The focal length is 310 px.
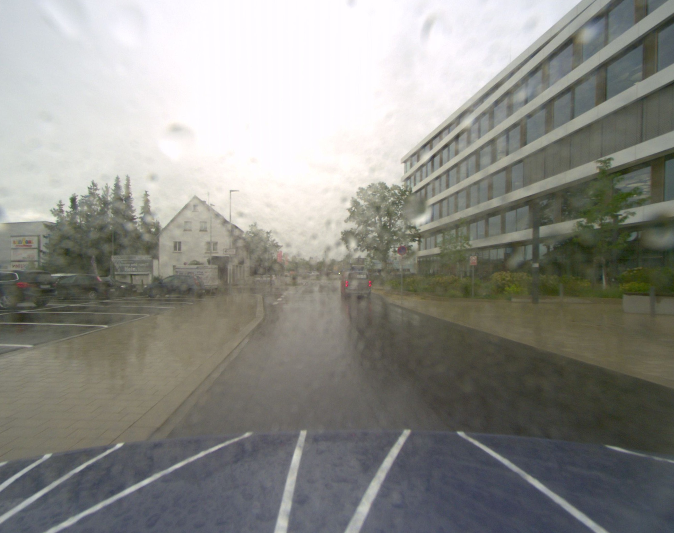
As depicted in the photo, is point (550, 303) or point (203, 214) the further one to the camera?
point (203, 214)

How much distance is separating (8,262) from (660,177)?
275 ft

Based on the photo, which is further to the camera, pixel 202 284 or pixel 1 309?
pixel 202 284

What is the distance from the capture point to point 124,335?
7599 mm

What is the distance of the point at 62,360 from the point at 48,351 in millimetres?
1076

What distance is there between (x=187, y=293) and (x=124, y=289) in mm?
4301

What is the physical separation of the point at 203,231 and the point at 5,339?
3437 centimetres

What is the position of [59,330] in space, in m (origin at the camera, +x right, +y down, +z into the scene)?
(-7.69, 1.77, 7.60)

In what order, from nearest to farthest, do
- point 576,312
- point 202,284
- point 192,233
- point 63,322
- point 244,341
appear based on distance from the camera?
point 244,341 → point 63,322 → point 576,312 → point 202,284 → point 192,233

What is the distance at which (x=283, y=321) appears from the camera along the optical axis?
11231 millimetres

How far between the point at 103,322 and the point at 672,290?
69.8 feet

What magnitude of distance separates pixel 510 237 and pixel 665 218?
1537 cm

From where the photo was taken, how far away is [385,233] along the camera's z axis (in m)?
39.8

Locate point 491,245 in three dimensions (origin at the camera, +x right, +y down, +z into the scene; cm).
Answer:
(1933, -259, 4174)

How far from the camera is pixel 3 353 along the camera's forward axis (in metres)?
5.44

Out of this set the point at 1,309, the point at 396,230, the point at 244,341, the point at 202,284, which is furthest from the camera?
the point at 396,230

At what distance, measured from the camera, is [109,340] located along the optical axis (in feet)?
22.8

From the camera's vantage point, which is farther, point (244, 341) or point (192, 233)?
point (192, 233)

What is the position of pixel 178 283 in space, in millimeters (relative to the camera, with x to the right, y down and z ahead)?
(-9959, 1045, 18047)

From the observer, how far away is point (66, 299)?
16705mm

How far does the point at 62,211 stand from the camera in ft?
138

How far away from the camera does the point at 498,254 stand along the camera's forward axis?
4181 centimetres

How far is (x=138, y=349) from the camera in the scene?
20.6ft
